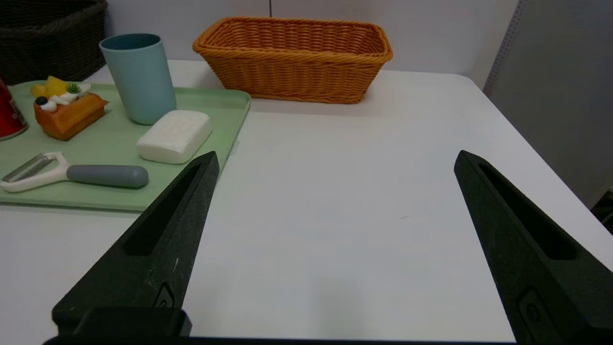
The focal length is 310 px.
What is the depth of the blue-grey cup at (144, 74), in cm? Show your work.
Actual span ≈ 6.9 cm
Edges: (116, 86), (167, 65)
Span in pixels = √((167 − 116)² + (86 − 65)²) = 55 px
Distance from the camera = focal length × actual span / span in pixels = 310 × 6.9 / 55 = 38.9 cm
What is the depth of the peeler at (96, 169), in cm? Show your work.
Actual span ≈ 14.3 cm
Edges: (9, 173), (144, 168)
Span in pixels = √((144 − 9)² + (173 − 168)²) = 135 px
Distance from the camera = focal length × actual span / span in pixels = 310 × 14.3 / 135 = 32.8 cm
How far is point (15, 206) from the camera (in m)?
0.304
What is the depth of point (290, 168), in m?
0.366
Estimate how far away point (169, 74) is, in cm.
41.1
